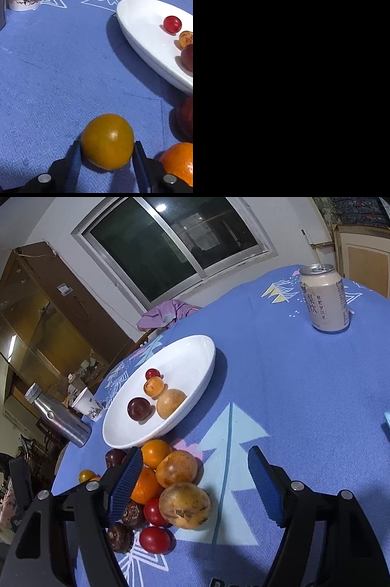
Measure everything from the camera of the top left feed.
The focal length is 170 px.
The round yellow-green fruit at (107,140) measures 35 millimeters across.
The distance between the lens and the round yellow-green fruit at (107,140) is 102 millimeters.
